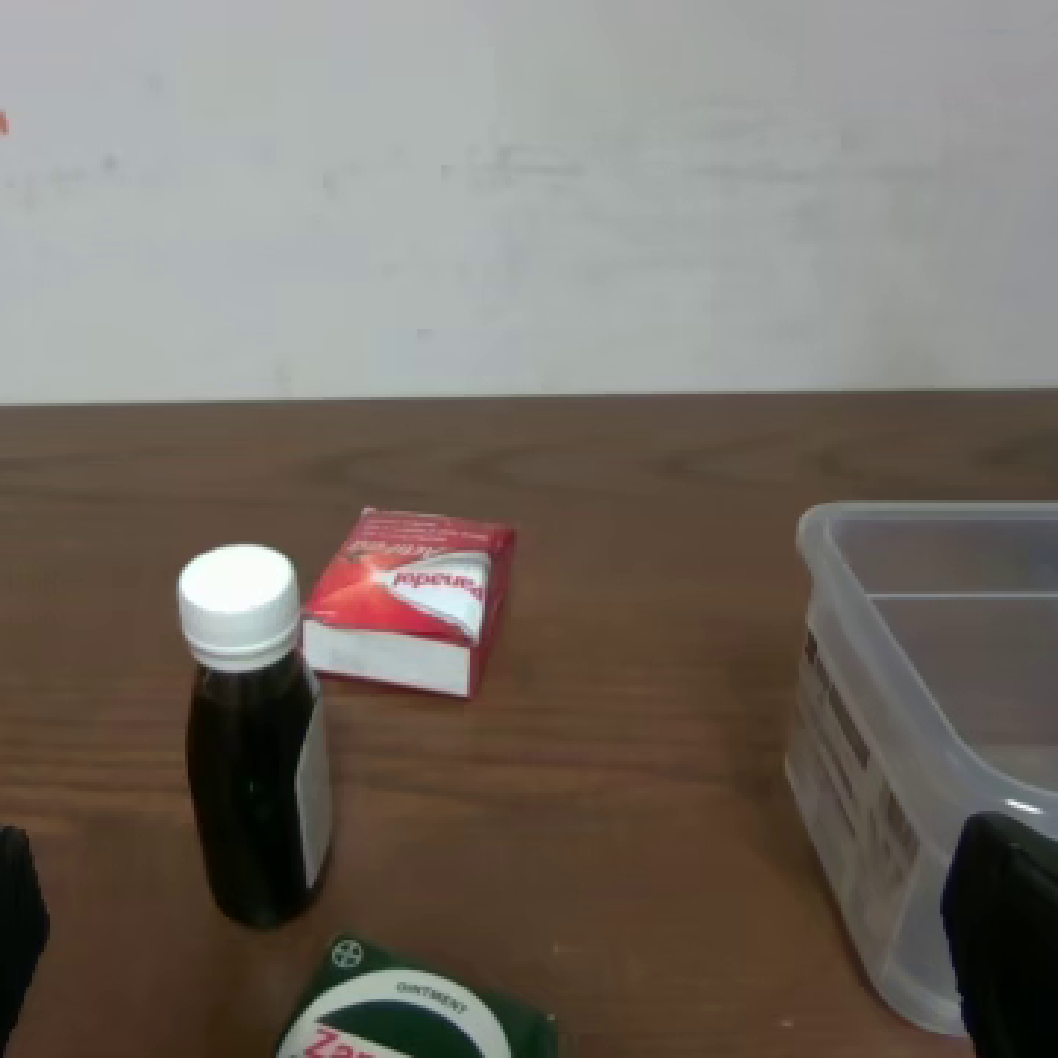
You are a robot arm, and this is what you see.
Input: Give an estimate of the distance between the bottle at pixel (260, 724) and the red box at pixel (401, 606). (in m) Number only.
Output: 0.12
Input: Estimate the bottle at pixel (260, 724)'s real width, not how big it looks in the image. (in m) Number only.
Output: 0.04
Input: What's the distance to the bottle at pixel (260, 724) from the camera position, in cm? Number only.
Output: 25
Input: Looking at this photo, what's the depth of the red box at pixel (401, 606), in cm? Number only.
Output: 37
